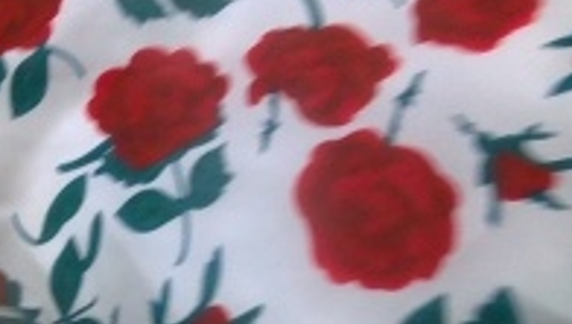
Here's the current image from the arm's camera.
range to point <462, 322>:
11 centimetres
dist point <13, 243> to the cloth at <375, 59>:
9 centimetres
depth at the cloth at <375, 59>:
14 centimetres
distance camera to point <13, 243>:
13 centimetres
